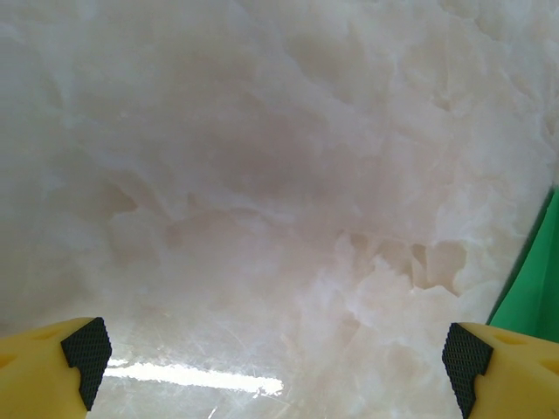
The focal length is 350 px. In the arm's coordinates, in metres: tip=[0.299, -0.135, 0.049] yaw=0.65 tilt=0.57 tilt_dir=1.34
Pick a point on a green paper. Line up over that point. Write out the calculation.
Green paper: at (528, 309)
Where the gripper would land: (232, 295)
Gap right in the picture ≈ 0.186 m
Gap up in the picture ≈ -0.035 m
Picture right, in the arm's axes = (cos(yaw), sin(yaw)) = (cos(0.65), sin(0.65)) = (0.796, 0.605)
Picture up, in the arm's axes = (-sin(yaw), cos(yaw)) = (-0.605, 0.796)
Move = gap right × picture right + gap up × picture up = 0.186 × (0.796, 0.605) + (-0.035) × (-0.605, 0.796) = (0.169, 0.085) m
New position = tip + move = (0.299, -0.135) + (0.169, 0.085) = (0.468, -0.050) m
Length of the move = √(0.169² + 0.085²) = 0.189 m
Lined up already (within 0.02 m)? 0.189 ≥ 0.02, so no
